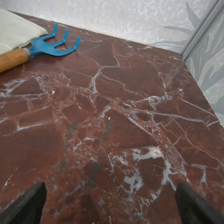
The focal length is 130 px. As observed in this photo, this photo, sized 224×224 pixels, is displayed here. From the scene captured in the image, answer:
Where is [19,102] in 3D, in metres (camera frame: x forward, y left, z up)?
(0.195, 0.138, 0.014)

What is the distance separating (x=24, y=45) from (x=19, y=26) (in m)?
0.063

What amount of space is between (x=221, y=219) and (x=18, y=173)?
176 millimetres

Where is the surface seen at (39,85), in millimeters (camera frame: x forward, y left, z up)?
(221, 122, 41)

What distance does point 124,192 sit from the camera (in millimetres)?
163

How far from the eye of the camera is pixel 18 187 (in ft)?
0.452

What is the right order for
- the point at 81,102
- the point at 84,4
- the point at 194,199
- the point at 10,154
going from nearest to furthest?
the point at 194,199
the point at 10,154
the point at 81,102
the point at 84,4

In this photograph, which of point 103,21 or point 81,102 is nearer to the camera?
point 81,102

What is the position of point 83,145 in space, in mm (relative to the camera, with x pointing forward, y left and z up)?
(183, 40, -43)

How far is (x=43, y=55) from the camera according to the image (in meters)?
0.266

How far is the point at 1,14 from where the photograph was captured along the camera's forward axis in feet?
0.960

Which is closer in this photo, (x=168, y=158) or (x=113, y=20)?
(x=168, y=158)

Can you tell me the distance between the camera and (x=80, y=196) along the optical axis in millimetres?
148

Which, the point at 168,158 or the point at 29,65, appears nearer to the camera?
the point at 168,158

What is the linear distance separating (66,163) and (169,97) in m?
0.242

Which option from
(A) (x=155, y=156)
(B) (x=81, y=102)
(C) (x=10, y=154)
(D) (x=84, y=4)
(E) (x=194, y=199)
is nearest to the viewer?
(E) (x=194, y=199)

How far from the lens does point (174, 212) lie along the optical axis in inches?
6.48

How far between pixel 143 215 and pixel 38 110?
0.617ft

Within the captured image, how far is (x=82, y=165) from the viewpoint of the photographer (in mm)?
167

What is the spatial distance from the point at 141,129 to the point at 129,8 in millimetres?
348

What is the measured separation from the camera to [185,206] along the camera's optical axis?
0.083m

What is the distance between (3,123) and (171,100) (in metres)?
0.298

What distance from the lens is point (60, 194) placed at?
0.144 m
